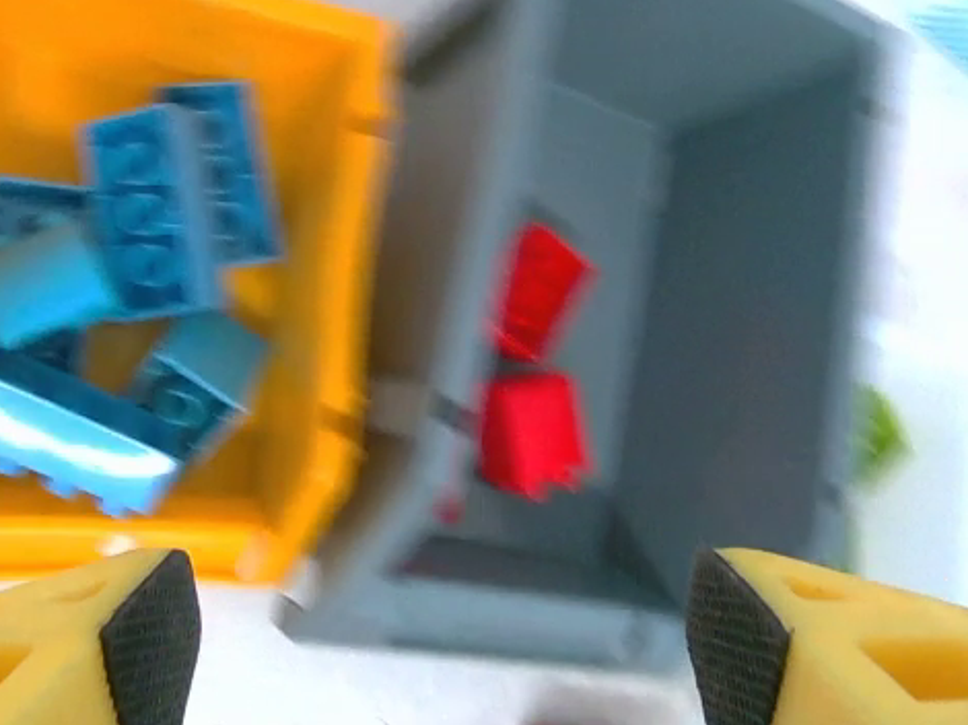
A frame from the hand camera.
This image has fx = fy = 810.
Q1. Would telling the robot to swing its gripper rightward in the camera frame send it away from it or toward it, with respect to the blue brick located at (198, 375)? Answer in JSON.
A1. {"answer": "away from it"}

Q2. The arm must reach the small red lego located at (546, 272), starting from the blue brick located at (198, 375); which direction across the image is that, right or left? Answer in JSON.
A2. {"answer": "right"}

